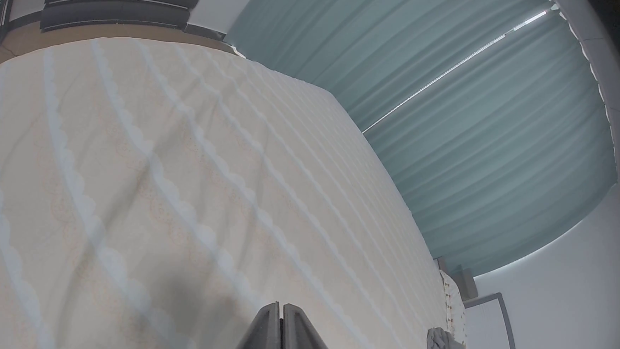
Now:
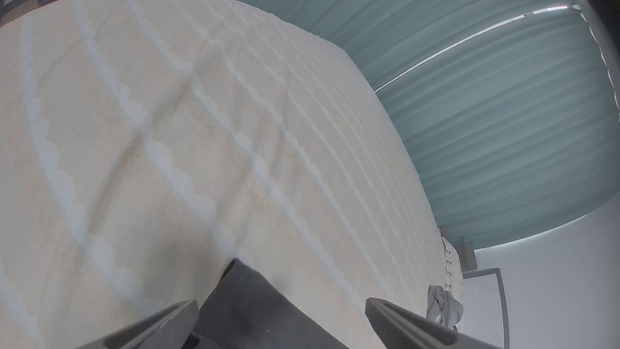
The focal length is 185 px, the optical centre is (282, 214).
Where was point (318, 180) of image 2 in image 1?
[296, 259]
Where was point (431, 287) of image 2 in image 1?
[430, 331]
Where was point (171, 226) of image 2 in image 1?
[131, 339]
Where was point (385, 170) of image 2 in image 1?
[376, 220]
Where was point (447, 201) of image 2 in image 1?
[444, 232]
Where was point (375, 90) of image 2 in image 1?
[364, 130]
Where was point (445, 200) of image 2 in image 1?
[441, 231]
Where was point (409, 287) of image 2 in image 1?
[404, 341]
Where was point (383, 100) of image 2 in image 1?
[373, 139]
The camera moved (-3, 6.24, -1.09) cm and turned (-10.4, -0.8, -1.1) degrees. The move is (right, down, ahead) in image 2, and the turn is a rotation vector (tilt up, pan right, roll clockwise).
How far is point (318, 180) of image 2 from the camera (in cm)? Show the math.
Same point in image 1: (296, 259)
Lens distortion: small
Corrected for the turn = (296, 259) rotated by (10.4, 0.8, 1.1) degrees = (298, 225)
Disparity in y = 225 - 180 = 45 px
Pixels from centre = 225 - 214 = 11 px
Depth = (focal length · move down - pixels from centre · move ahead) / disparity = (185 · 6.24 - 11 · (-1.09)) / 45 = (1154.4 - (-11.99)) / 45 = 1166.39 / 45 = 25.9 cm
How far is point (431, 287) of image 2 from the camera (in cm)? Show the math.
Same point in image 1: (430, 331)
Lens distortion: too large to triangulate
Depth ≈ 55.9 cm
